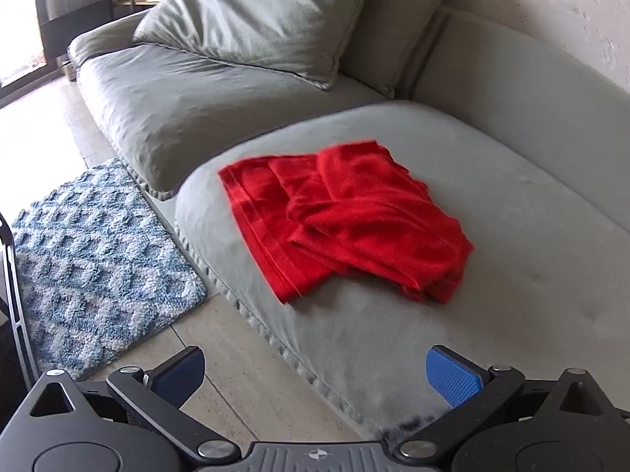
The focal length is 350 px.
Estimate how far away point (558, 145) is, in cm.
57.2
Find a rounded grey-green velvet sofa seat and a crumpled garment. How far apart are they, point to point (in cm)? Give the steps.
Rounded grey-green velvet sofa seat: at (524, 311), depth ≈ 33.1 cm
Crumpled garment: at (343, 219), depth ≈ 30.8 cm
Offset in the image plane ≈ 22.5 cm
Depth offset = 33.1 − 30.8 = 2.3 cm
Total distance = √(offset in the image plane² + depth offset²) = √(22.5² + 2.3²) = 22.6 cm
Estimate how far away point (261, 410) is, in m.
0.60
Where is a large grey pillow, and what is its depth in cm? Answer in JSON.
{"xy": [264, 10], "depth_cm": 66.9}
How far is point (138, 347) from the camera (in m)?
0.65
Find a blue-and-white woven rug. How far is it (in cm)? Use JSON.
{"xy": [97, 265], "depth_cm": 76.5}
